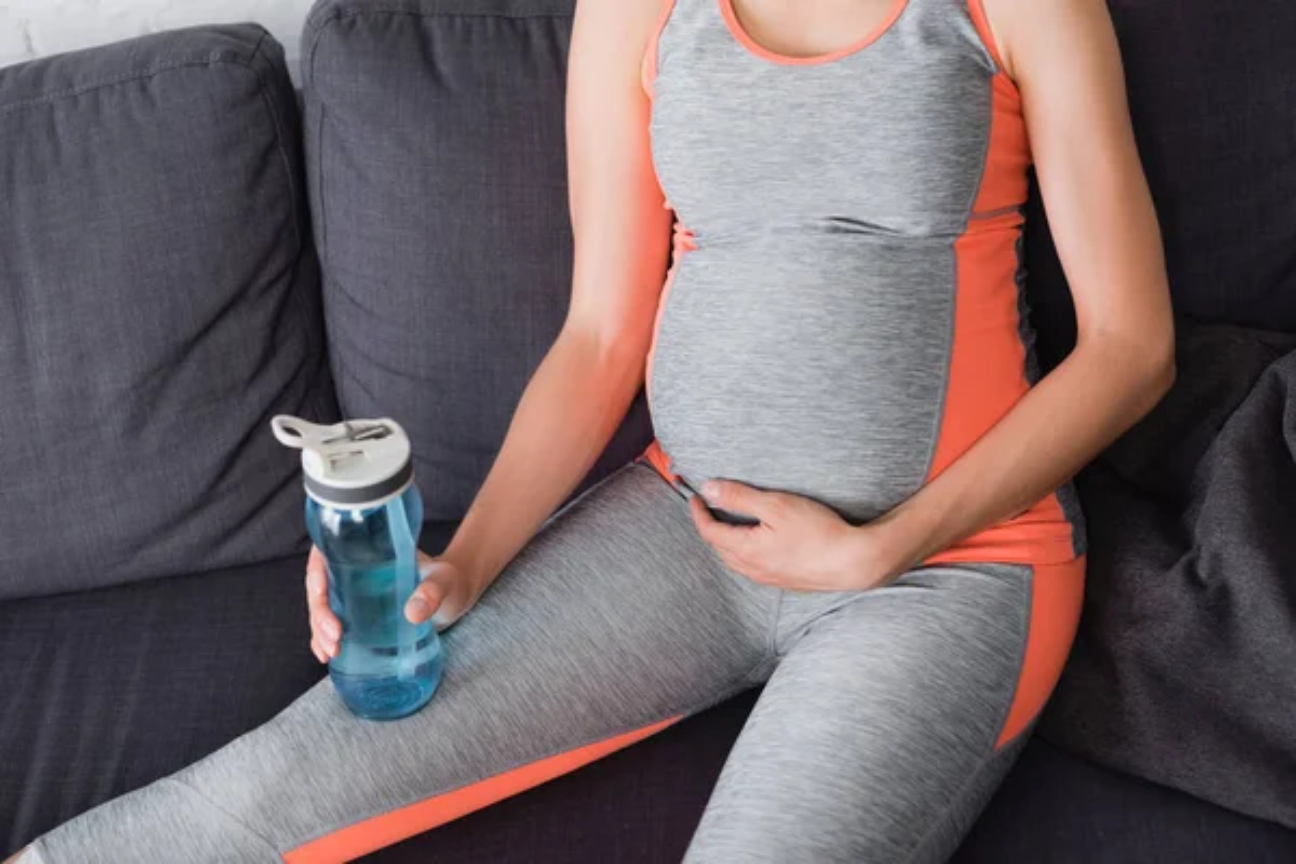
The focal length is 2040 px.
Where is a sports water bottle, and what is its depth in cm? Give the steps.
Pixel: (368, 560)
Opposite edges: (344, 424), (398, 716)
Span in pixels = √((398 − 344)² + (716 − 424)²) = 297 px
Actual span ≈ 21.8 cm
Depth = focal length × actual span / span in pixels = 2040 × 21.8 / 297 = 149.7 cm
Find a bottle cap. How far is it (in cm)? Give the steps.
Pixel: (351, 459)
Opposite edges: (275, 437), (413, 478)
Span in pixels = √((413 − 275)² + (478 − 437)²) = 144 px
Actual span ≈ 9.9 cm
Depth = focal length × actual span / span in pixels = 2040 × 9.9 / 144 = 140.2 cm
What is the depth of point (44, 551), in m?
1.84
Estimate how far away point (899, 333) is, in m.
1.58
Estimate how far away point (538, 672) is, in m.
1.58
